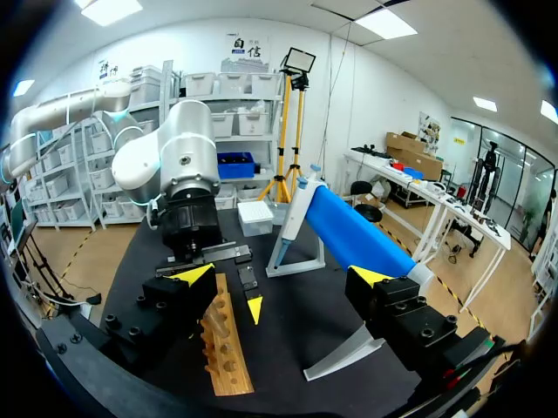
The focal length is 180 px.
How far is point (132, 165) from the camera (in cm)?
23.2
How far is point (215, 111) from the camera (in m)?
1.849
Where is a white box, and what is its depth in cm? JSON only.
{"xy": [255, 213], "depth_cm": 62.0}
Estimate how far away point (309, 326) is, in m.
0.322
